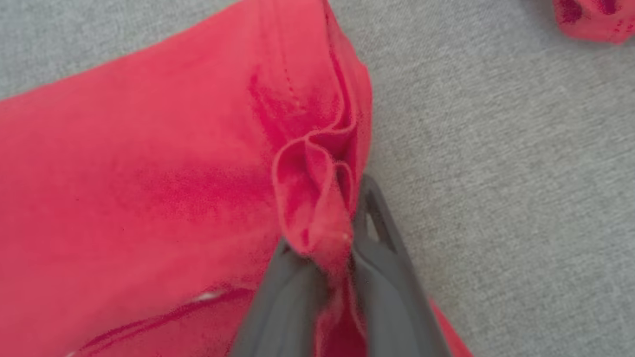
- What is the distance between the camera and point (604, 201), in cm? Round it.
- I'd say 12cm.
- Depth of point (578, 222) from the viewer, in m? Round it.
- 0.12m or so.
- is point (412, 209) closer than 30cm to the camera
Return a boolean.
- True
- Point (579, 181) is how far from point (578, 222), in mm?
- Around 12mm, point to point.
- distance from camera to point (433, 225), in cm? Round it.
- I'd estimate 12cm.
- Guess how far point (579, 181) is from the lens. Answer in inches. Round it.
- Point (579, 181) sits about 5in away.
